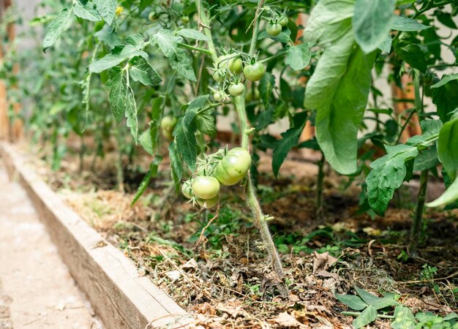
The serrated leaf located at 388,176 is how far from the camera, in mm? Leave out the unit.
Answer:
1057
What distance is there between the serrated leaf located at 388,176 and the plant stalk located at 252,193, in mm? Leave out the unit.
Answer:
213
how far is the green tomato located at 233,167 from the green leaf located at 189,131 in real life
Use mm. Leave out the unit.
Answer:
127
